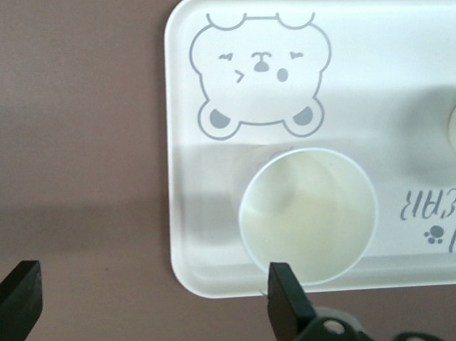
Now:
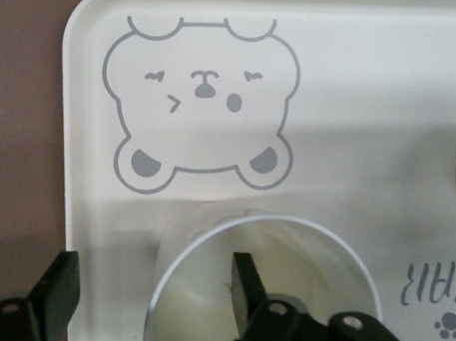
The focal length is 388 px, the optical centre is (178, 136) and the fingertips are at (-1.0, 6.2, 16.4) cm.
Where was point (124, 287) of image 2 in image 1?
[205, 204]
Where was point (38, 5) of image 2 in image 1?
[143, 7]
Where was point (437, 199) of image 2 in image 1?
[431, 144]
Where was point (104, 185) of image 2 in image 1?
[191, 134]
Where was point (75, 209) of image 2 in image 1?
[174, 151]
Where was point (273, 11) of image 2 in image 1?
[313, 6]
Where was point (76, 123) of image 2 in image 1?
[174, 92]
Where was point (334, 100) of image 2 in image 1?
[356, 71]
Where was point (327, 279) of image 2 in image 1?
[347, 198]
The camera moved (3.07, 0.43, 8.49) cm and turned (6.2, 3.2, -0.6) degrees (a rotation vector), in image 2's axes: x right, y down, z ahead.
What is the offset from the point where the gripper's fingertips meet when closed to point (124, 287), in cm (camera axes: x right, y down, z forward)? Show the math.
In image 1: (205, 204)
Lens distortion: small
Corrected for the turn = (205, 204) rotated by (-6.2, -3.2, 0.6) degrees = (183, 248)
Shift in x = 183 - 124 = 59 px
Pixels from centre = 183 - 178 = 5 px
Depth = (focal length × move right - pixels from centre × move ahead) / shift = (388 × 3.07 - 5 × 8.49) / 59 = (1191.16 - 42.45) / 59 = 1148.71 / 59 = 19.5 cm
Right of the camera = (x - centre x) × depth / focal length = (124 - 178) × 19.5 / 388 = -2.7 cm
Down from the camera = (y - centre y) × depth / focal length = (287 - 136) × 19.5 / 388 = 7.6 cm
Offset = (right, down, depth) - fingertips = (-2.7, 7.6, 19.5) - (-1.0, 6.2, 16.4) = (-1.7, 1.4, 3.1) cm
Between the fingers? no
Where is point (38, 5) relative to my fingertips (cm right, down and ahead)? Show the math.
In image 1: (143, 7)
Lens distortion: small
Corrected for the turn = (143, 7) rotated by (-6.2, -3.2, 0.6) degrees = (123, 51)
Shift in x = 123 - 38 = 85 px
Pixels from centre = 123 - 178 = -55 px
Depth = (focal length × move right - pixels from centre × move ahead) / shift = (388 × 3.07 - (-55) × 8.49) / 85 = (1191.16 - (-466.95)) / 85 = 1658.11 / 85 = 19.5 cm
Right of the camera = (x - centre x) × depth / focal length = (38 - 178) × 19.5 / 388 = -7.0 cm
Down from the camera = (y - centre y) × depth / focal length = (5 - 136) × 19.5 / 388 = -6.6 cm
Offset = (right, down, depth) - fingertips = (-7.0, -6.6, 19.5) - (-1.0, 6.2, 16.4) = (-6.0, -12.8, 3.1) cm
Between the fingers? no
